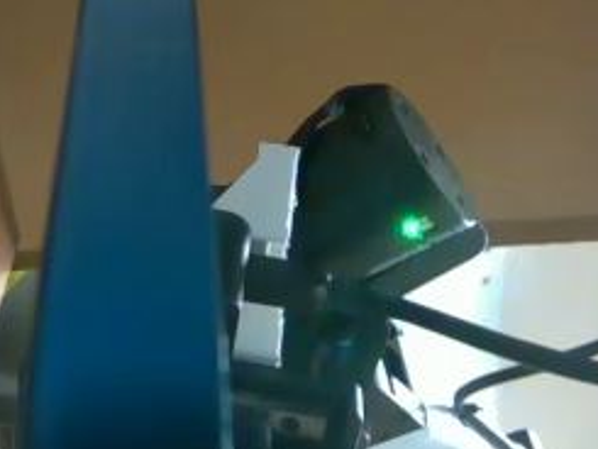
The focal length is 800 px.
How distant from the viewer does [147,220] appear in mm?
70

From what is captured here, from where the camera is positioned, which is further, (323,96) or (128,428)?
(323,96)

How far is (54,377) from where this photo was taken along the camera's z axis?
0.196 feet

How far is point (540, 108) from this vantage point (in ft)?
3.138

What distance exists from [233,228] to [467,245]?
121mm

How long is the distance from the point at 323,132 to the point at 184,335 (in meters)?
0.226

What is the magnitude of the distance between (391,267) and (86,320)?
0.224 metres

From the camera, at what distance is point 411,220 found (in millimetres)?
271

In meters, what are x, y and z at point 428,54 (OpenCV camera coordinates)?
(0.139, -0.189, 0.906)

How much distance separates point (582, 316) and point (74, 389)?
321.0 cm

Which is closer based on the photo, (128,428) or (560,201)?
(128,428)

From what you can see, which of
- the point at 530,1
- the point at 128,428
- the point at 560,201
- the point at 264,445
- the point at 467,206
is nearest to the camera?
the point at 128,428

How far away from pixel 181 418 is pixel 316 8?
2.764 ft

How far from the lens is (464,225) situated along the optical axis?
27.4 cm

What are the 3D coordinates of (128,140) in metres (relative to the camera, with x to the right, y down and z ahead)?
(-0.017, -0.008, 0.076)

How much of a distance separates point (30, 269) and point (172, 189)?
3.304 ft

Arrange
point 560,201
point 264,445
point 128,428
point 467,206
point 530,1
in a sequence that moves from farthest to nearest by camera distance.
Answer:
1. point 560,201
2. point 530,1
3. point 467,206
4. point 264,445
5. point 128,428

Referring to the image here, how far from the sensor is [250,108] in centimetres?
91.9

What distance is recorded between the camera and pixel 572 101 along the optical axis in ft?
3.140

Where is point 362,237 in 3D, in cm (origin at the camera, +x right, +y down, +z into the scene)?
(2.0, 0.4, 27.6)

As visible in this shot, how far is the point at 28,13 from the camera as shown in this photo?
0.849m

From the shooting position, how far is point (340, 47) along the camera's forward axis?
35.09 inches

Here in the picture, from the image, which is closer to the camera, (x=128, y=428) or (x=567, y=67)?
(x=128, y=428)
